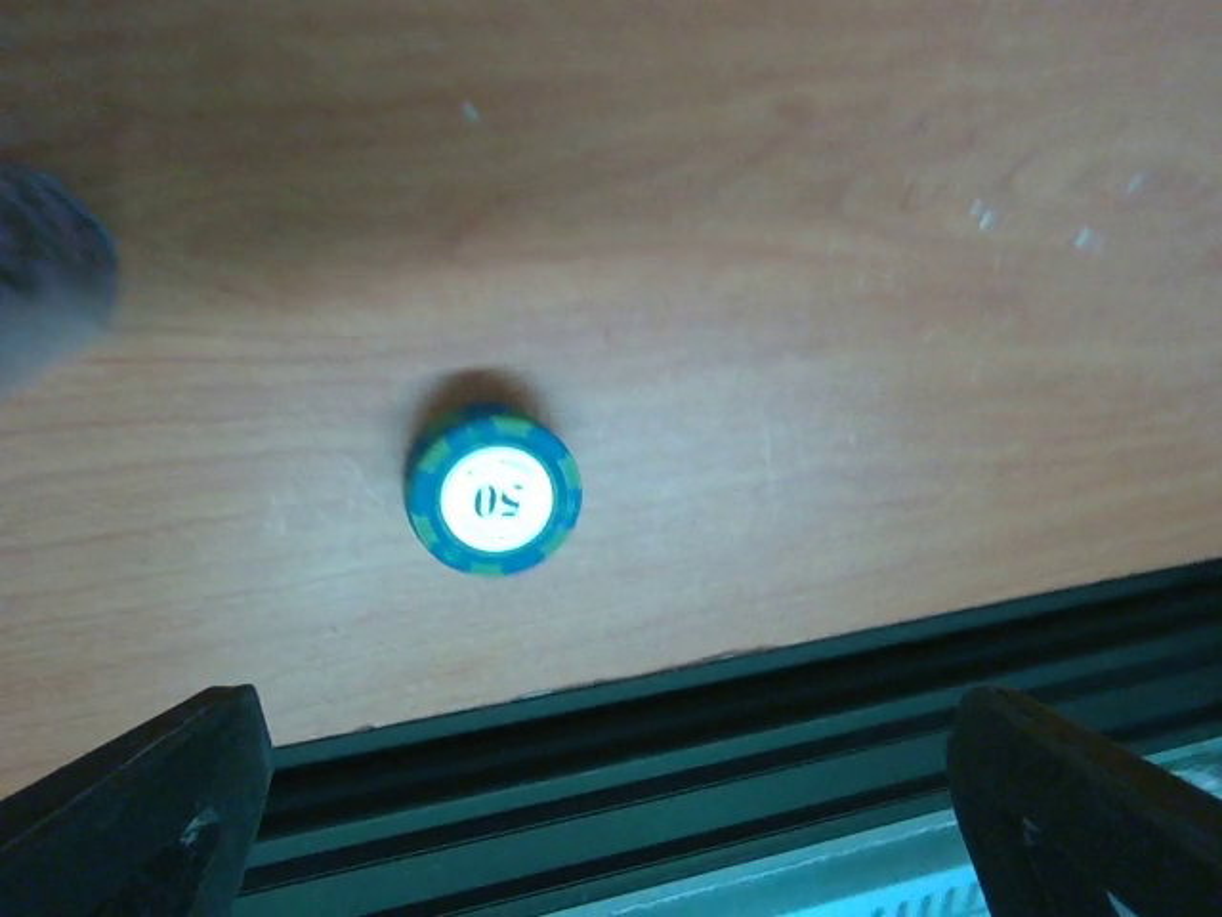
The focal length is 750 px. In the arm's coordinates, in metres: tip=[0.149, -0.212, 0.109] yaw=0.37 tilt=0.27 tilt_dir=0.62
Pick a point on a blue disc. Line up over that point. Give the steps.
Blue disc: pixel (493, 482)
Going straight down, the gripper lands at: (513, 483)
Offset right in the picture ≈ -0.005 m
Offset up in the picture ≈ 0.001 m
Picture right, in the arm's axes = (cos(yaw), sin(yaw)) = (cos(0.37), sin(0.37)) = (0.932, 0.362)
Picture up, in the arm's axes = (-sin(yaw), cos(yaw)) = (-0.362, 0.932)
Move = offset right × picture right + offset up × picture up = -0.005 × (0.932, 0.362) + 0.001 × (-0.362, 0.932) = (-0.005, -0.001) m
Goal = tip + move = (0.149, -0.212) + (-0.005, -0.001) = (0.144, -0.213) m
Distance to move = √((-0.005)² + (-0.001)²) = 0.005 m
Lined up to begin with (within 0.02 m)? 0.005 < 0.02, so yes
